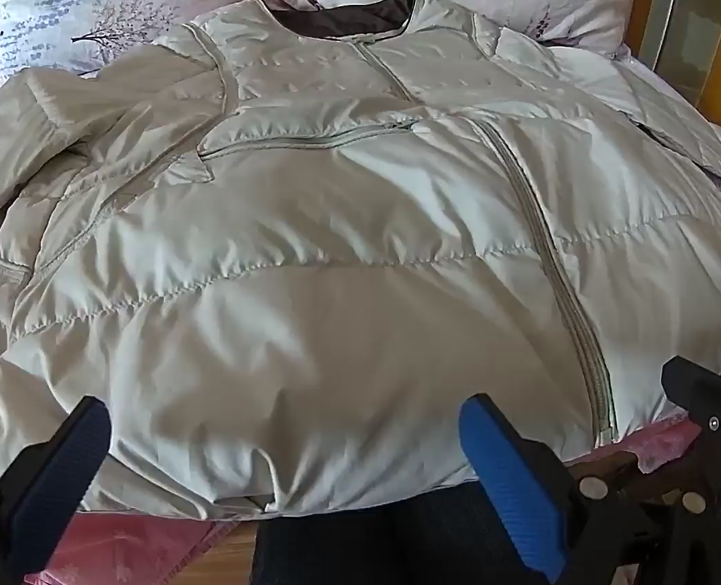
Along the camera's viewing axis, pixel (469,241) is 21 centimeters out.
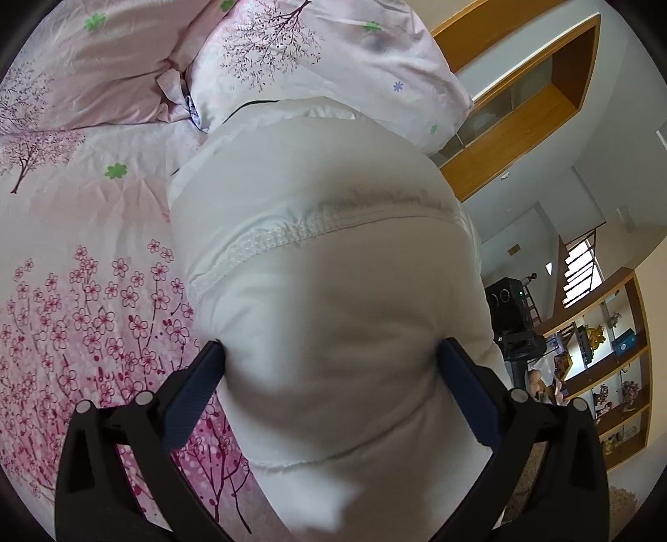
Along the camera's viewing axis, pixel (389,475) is 8 centimeters out.
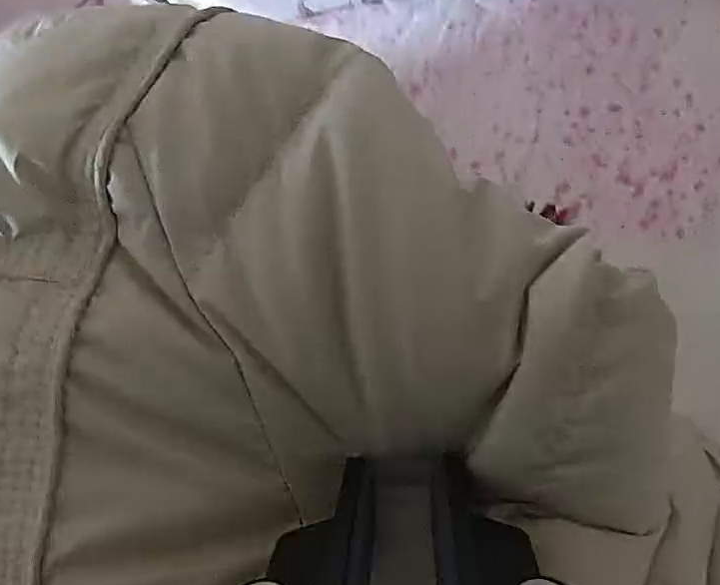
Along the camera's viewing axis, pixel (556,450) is 10 centimeters out.
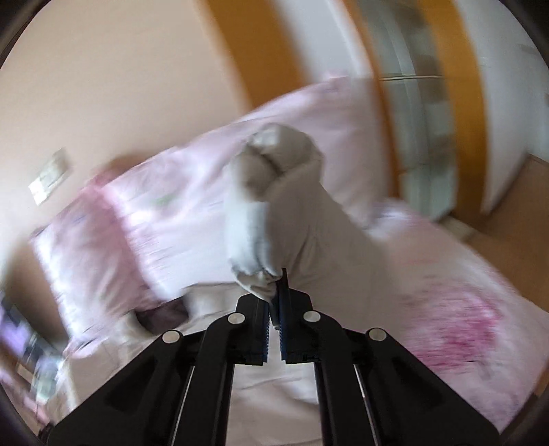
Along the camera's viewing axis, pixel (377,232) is 39 centimeters out.
